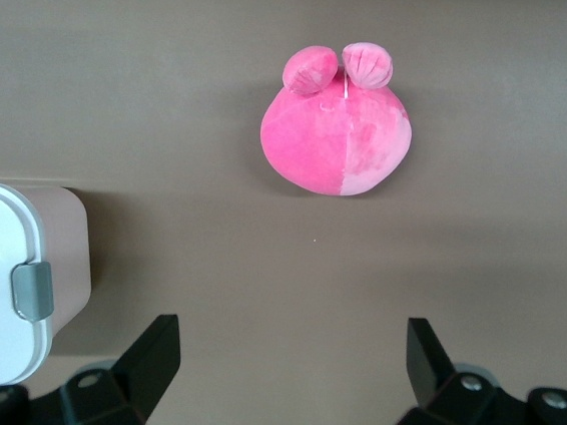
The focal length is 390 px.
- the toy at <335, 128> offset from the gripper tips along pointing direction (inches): 10.6
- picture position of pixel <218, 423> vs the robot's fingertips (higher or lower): lower
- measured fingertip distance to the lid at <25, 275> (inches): 15.9
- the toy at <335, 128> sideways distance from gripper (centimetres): right: 2.6
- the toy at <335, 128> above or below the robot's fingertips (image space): above
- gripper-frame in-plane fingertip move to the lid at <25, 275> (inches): left: 12.2 and down: 2.6
